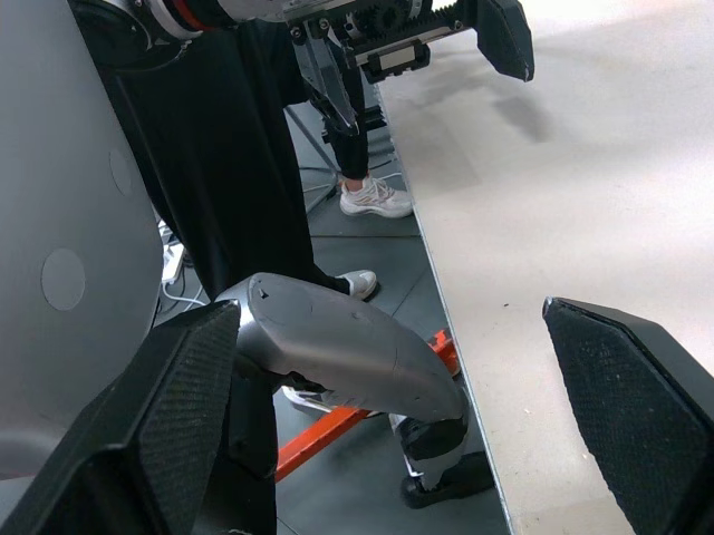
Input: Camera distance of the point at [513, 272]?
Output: The point at [513, 272] sits about 15.0 cm away.
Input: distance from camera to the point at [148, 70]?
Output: The point at [148, 70] sits about 34.8 cm away.
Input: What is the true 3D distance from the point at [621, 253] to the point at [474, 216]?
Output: 5.4 cm
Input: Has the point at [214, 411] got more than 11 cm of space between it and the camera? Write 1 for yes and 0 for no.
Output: 0
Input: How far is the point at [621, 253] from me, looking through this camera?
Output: Looks like 14.2 cm.
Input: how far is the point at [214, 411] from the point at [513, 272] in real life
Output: Somewhere around 10.7 cm.
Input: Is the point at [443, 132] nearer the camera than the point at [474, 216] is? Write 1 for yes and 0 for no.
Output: 0
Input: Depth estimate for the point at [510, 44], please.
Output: Approximately 18.2 cm.
